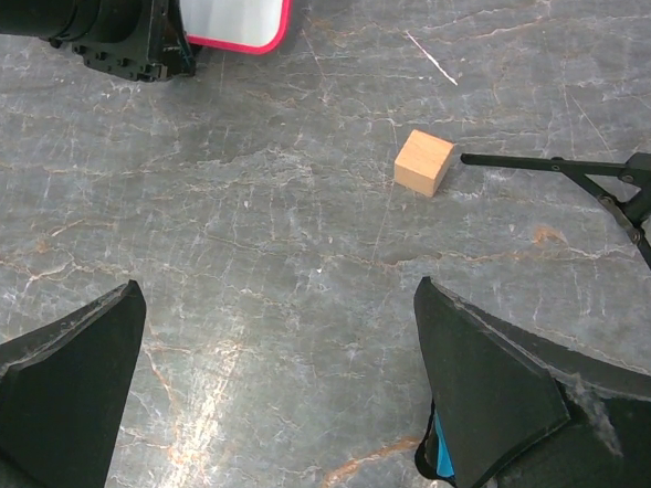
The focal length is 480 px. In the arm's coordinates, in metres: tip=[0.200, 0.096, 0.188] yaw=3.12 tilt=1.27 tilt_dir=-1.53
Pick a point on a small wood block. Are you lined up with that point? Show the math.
Small wood block: pixel (424, 159)
Going straight down, the gripper lands at: (343, 362)
Error right in the picture ≈ 0.064 m
Error up in the picture ≈ 0.126 m
Picture right, in the arm's axes = (cos(yaw), sin(yaw)) = (cos(3.12), sin(3.12)) = (-1.000, 0.022)
Picture up, in the arm's axes = (-sin(yaw), cos(yaw)) = (-0.022, -1.000)
Move = error right × picture right + error up × picture up = 0.064 × (-1.000, 0.022) + 0.126 × (-0.022, -1.000) = (-0.067, -0.125) m
Goal = tip + move = (0.200, 0.096) + (-0.067, -0.125) = (0.133, -0.029) m
Distance to move = √((-0.067)² + (-0.125)²) = 0.142 m
Lined up (within 0.02 m)? 0.142 ≥ 0.02, so no
